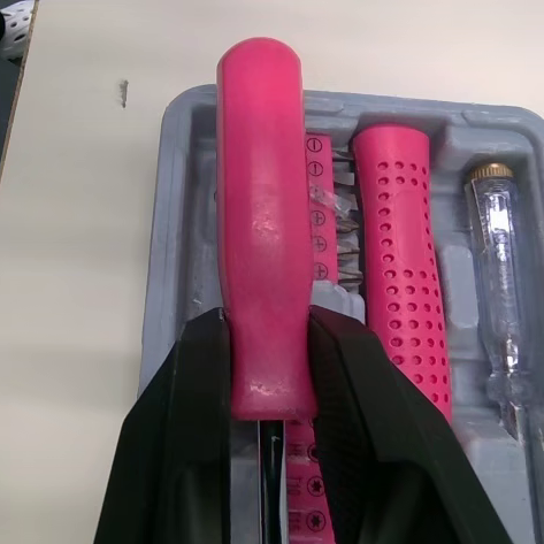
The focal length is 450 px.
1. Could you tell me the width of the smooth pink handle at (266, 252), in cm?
It's about 1.9 cm across.
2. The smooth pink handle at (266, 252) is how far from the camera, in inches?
About 3.6 in from the camera.
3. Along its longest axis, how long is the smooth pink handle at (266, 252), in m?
Around 0.082 m long.
